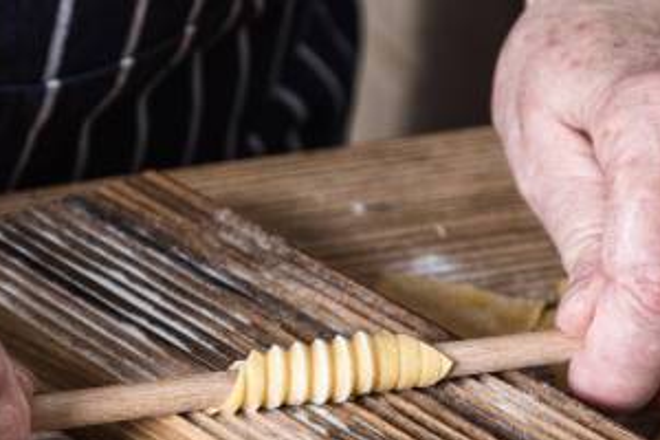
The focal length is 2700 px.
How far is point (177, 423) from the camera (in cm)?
68.1
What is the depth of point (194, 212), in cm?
77.6
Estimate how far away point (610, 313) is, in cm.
69.8
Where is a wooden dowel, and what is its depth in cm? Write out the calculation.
Location: (225, 379)
Edges: (31, 419), (573, 344)
Size in the image = √((573 - 31)² + (419 - 344)²) = 547 px
Actual size ≈ 13.7 cm
Distance = focal length · actual size / size in the image = 2700 · 13.7 / 547 = 67.6 cm
